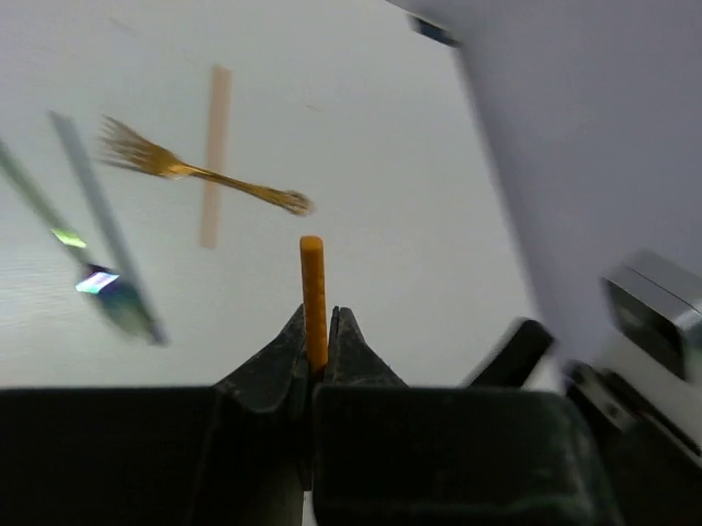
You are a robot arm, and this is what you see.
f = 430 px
how about pixel <369, 333>, is it farther than 20 centimeters from the camera
(Y/N)
Y.
how about pixel <445, 231>, is it farther than 100 centimeters from the camera
(Y/N)
N.
how about pixel <272, 196>, is it farther than 60 centimeters from the camera
(Y/N)
N.
how about pixel <340, 296>, is it farther than 20 centimeters from the camera
(Y/N)
Y.
how about pixel <251, 187>, is it farther than 100 centimeters from the camera
(Y/N)
N.
how about pixel <91, 123>, is it farther than 21 centimeters from the camera
(Y/N)
Y.
Tell me if pixel <430, 264> is beyond 90 centimeters from the camera. (Y/N)
N.
